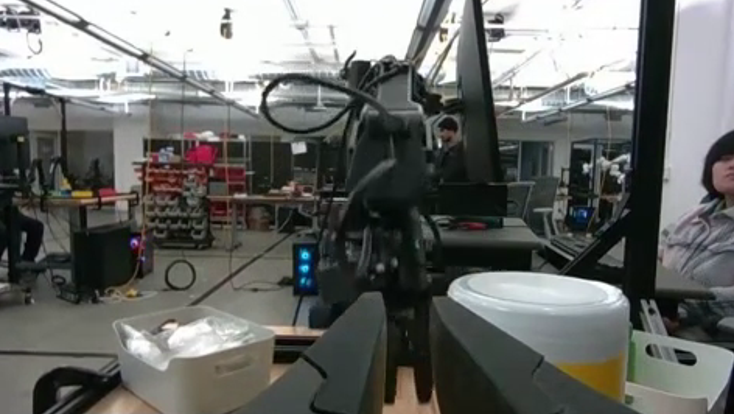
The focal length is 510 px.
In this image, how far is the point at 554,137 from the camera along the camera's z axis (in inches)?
167.10

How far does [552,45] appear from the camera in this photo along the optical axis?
13.501 feet

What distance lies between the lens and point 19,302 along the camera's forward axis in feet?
9.003

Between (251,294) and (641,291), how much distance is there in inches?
100.66

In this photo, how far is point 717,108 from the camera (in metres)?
2.589

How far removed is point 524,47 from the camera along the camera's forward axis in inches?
163.42

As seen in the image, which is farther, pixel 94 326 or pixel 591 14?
pixel 591 14

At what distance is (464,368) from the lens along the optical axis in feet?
0.260

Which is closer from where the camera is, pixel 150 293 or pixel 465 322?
pixel 465 322

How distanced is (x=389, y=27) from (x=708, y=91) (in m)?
2.335

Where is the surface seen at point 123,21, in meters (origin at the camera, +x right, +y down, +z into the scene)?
(-1.977, -1.506, 4.103)

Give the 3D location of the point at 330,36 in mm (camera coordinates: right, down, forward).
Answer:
(-304, -1404, 4218)

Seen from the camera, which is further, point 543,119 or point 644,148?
point 543,119

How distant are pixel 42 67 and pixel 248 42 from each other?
5.697 ft

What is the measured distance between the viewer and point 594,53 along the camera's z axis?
13.444 feet

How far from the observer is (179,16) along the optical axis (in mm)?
4110

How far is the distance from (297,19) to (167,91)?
50.05 inches
